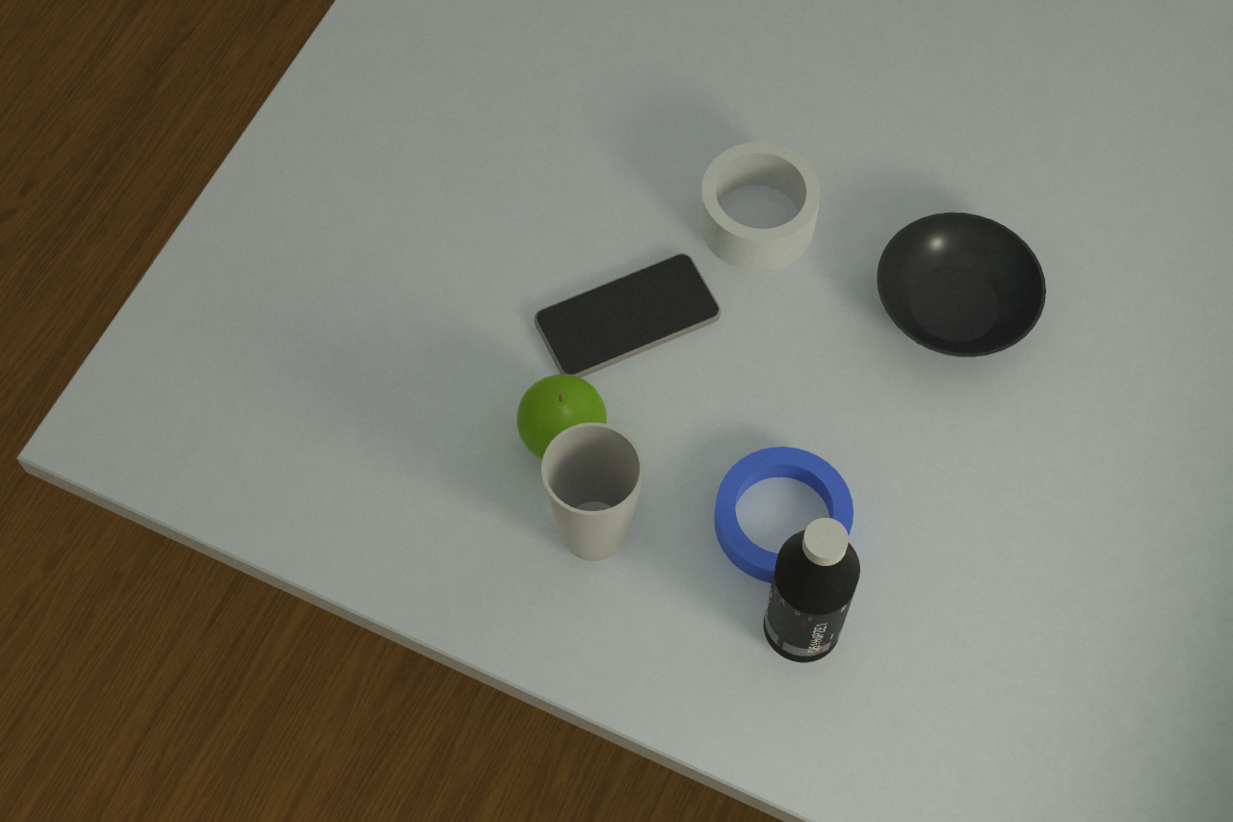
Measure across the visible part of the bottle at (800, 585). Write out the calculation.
True size ≈ 5.6 cm
Edge pixels: (772, 576), (849, 602)
Apparent size = √((849 − 772)² + (602 − 576)²) = 81 px
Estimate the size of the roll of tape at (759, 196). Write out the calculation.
True size ≈ 10.9 cm
Edge pixels: (752, 269), (766, 142)
Apparent size = √((766 − 752)² + (269 − 142)²) = 128 px
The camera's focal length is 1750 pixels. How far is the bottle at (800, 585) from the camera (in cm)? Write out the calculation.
Distance from the camera = focal length × true size ÷ apparent size = 1750 × 5.6 ÷ 81 = 121.0 cm
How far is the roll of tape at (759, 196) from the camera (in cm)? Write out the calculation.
Distance from the camera = focal length × true size ÷ apparent size = 1750 × 10.9 ÷ 128 = 149.0 cm
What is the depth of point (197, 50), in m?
2.43
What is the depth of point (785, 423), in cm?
141.1
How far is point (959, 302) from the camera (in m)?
1.46
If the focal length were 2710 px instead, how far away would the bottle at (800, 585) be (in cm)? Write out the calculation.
Distance from the camera = focal length × true size ÷ apparent size = 2710 × 5.6 ÷ 81 = 187.4 cm
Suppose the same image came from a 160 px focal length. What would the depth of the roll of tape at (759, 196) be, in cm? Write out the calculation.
Distance from the camera = focal length × true size ÷ apparent size = 160 × 10.9 ÷ 128 = 13.6 cm
